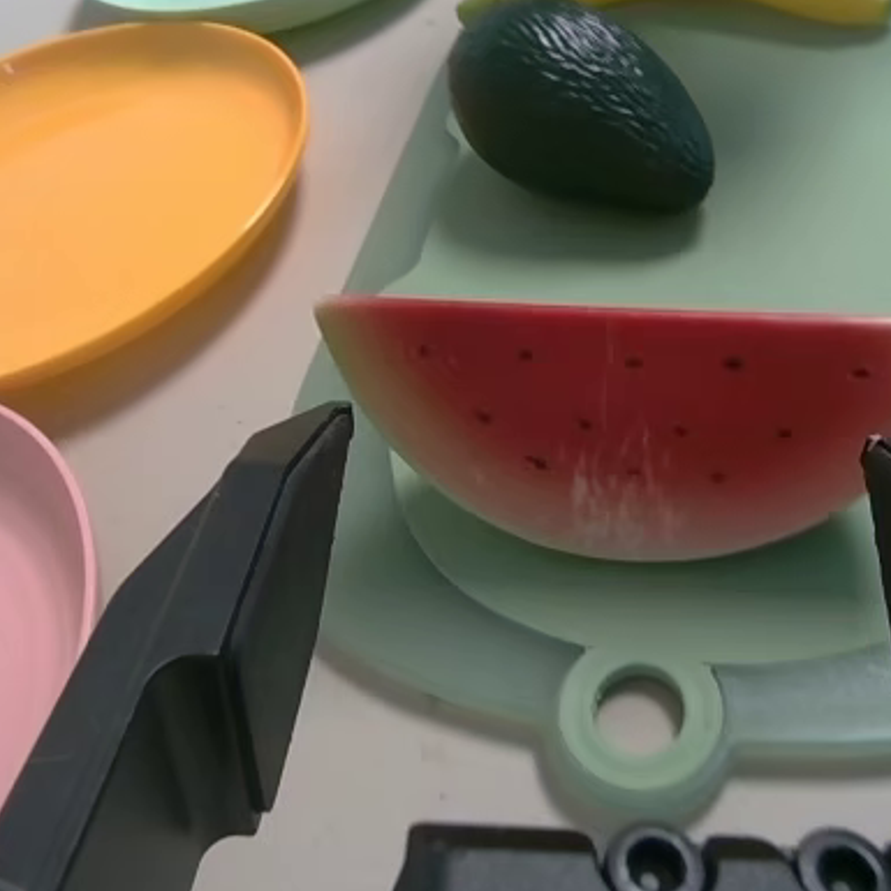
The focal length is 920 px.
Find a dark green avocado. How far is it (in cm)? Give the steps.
Position in the image: (570, 105)
Edges: (455, 46), (711, 174)
Span in the image = sqrt((711 - 455)^2 + (174 - 46)^2) = 286 px
True span ≈ 9.2 cm
Distance from the camera = focal length * true span / span in the image = 920 * 9.2 / 286 = 29.6 cm
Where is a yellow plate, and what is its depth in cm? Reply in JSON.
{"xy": [19, 221], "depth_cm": 35.0}
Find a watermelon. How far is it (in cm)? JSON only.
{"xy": [607, 433], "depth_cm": 18.8}
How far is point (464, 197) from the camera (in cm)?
31.8
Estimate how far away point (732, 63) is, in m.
0.338
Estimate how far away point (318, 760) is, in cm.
20.4
